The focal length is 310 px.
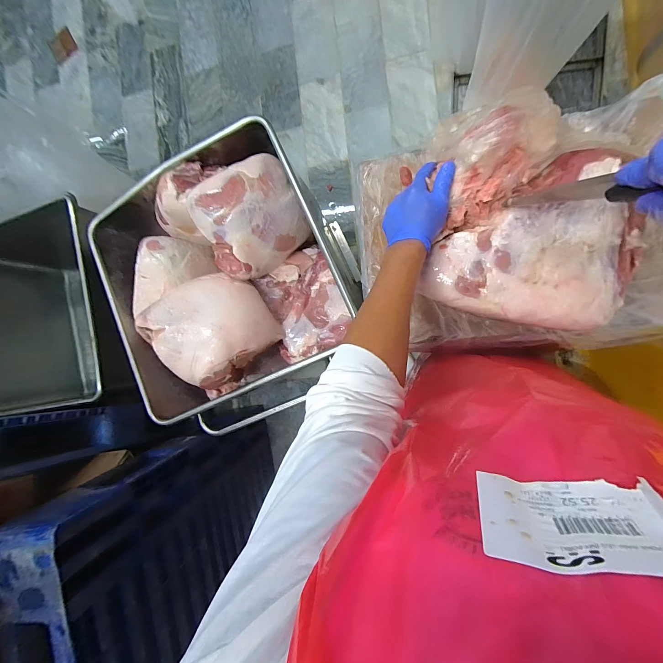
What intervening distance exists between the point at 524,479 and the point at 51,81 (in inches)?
93.66

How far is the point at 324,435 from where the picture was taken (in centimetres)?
28.8

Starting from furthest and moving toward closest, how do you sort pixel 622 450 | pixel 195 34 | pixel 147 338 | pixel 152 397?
pixel 195 34 > pixel 152 397 > pixel 147 338 > pixel 622 450

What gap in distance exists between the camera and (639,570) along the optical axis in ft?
0.418

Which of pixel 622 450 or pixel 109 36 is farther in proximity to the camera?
pixel 109 36

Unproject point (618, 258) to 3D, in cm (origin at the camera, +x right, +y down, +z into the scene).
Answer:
(38.8, -9.8, 42.0)

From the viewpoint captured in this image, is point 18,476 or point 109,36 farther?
point 109,36

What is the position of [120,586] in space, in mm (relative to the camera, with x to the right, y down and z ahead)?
(-475, 574, 700)

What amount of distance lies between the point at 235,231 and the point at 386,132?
0.969m

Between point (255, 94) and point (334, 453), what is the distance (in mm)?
1714

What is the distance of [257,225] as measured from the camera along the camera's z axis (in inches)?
29.59

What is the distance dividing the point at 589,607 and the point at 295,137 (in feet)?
5.423

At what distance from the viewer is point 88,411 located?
1.011 meters

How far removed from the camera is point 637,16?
3.681 feet

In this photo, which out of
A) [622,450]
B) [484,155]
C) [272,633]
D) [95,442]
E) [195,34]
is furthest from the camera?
[195,34]

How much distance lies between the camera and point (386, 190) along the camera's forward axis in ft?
2.142

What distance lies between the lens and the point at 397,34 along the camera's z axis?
4.263 feet

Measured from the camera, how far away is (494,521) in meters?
0.161

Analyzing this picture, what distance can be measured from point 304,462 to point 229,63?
6.016ft

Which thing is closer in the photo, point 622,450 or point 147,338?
point 622,450

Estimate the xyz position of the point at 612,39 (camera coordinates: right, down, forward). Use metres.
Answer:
(1.014, -1.057, 1.123)

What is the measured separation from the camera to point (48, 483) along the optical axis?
87.0cm

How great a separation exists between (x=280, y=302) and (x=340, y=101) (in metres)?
1.055
